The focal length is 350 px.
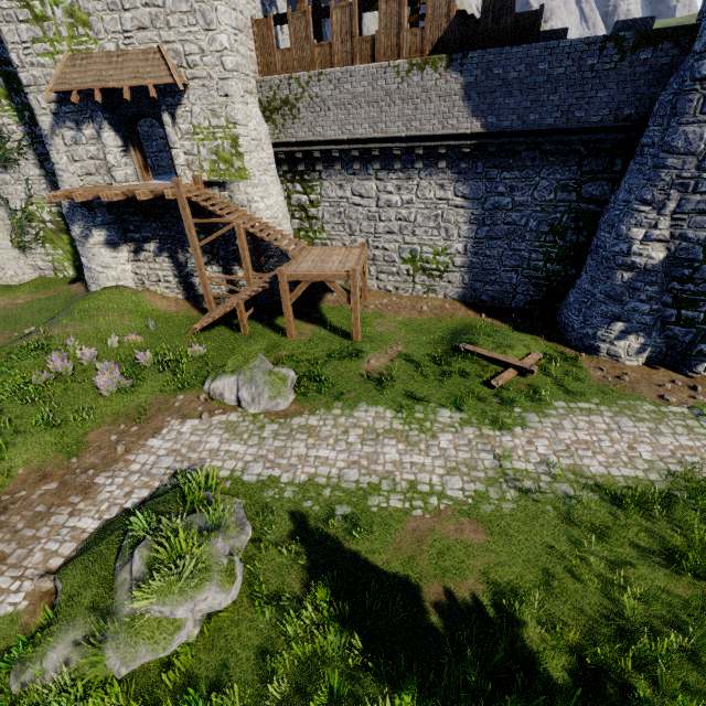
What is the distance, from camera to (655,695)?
5758 millimetres

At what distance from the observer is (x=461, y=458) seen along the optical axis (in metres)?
10.1

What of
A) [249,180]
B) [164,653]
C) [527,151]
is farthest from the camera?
[249,180]

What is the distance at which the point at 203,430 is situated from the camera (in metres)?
11.5

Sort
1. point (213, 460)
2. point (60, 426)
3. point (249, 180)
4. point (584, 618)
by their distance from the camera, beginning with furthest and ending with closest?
point (249, 180)
point (60, 426)
point (213, 460)
point (584, 618)

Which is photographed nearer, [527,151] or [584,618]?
[584,618]

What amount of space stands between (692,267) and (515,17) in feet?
35.2

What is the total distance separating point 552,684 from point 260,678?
4.81 m

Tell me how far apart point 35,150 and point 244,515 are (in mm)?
24125

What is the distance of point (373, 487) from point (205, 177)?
15.7 metres

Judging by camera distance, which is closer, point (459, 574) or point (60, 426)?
point (459, 574)

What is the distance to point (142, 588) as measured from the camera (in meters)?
5.95

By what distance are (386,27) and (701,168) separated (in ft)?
40.3

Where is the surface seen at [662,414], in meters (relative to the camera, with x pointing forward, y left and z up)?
(11.30, -9.90, -1.96)

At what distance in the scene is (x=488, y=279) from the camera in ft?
56.8

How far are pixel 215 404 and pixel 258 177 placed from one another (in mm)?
10810

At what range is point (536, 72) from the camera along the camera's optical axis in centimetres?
1263

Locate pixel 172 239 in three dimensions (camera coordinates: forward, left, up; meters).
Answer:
(18.66, 9.53, 5.98)

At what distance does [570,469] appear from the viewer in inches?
379

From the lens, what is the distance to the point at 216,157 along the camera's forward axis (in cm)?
1602

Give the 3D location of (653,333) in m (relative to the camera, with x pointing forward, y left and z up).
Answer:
(13.17, -11.22, 0.72)

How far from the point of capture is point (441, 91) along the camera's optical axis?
13.9 metres
